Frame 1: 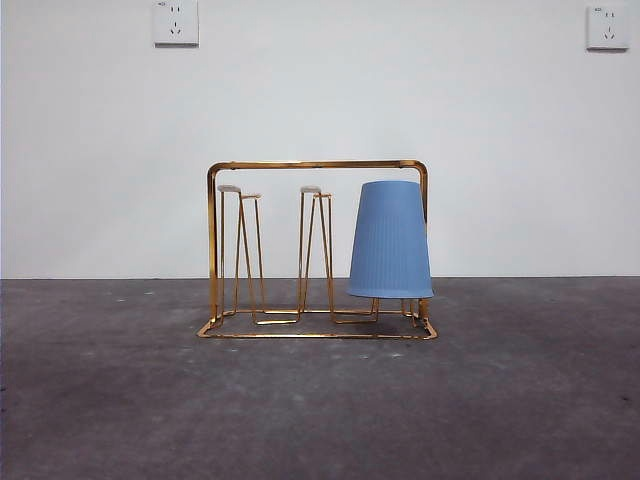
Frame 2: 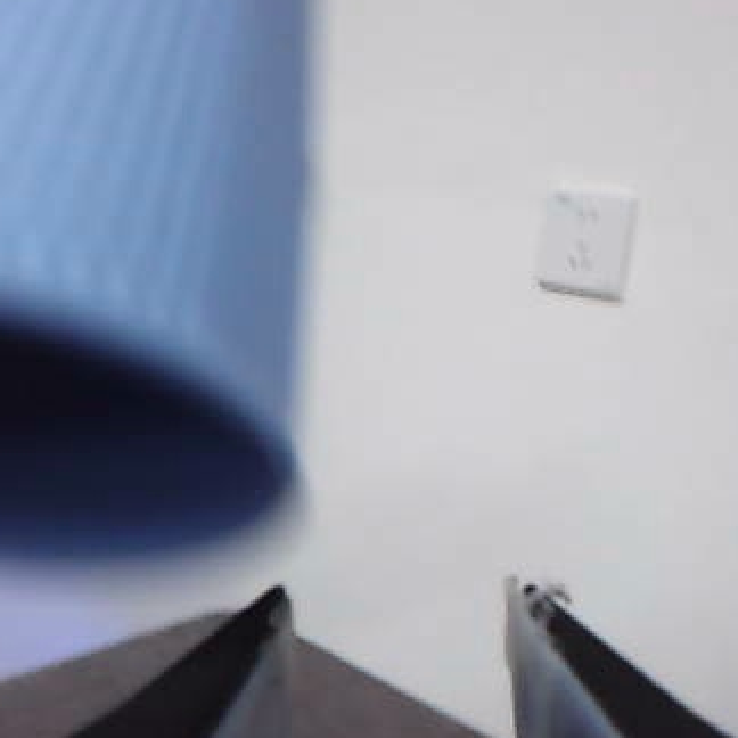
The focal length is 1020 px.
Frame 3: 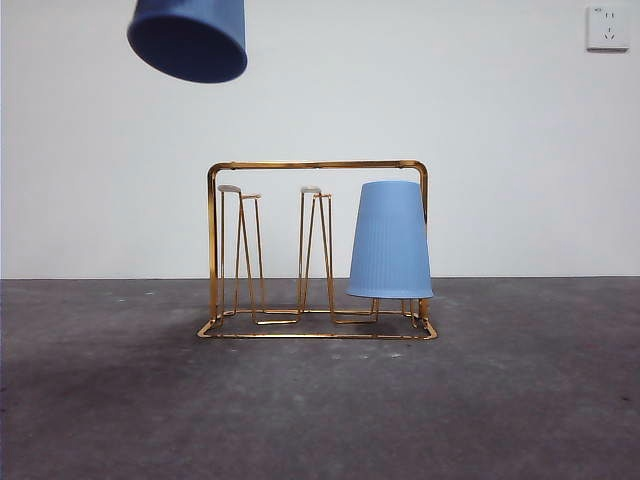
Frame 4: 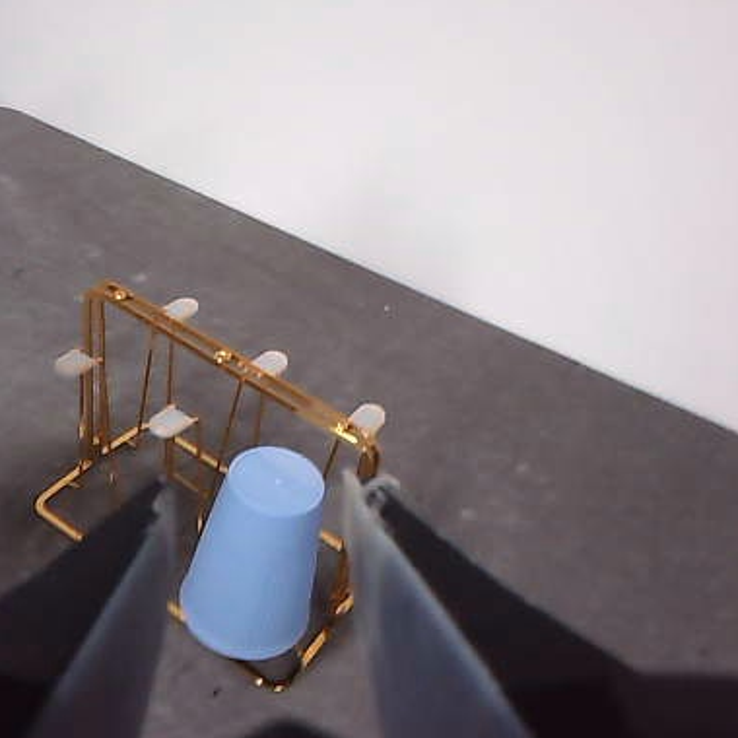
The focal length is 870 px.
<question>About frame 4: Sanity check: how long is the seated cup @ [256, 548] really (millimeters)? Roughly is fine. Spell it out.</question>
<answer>One hundred twenty-eight millimetres.</answer>
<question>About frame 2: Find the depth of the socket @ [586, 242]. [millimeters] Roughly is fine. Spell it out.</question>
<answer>Eight hundred ninety-four millimetres.</answer>
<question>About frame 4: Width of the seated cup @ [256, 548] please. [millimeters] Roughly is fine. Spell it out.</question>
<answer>Seventy-one millimetres.</answer>
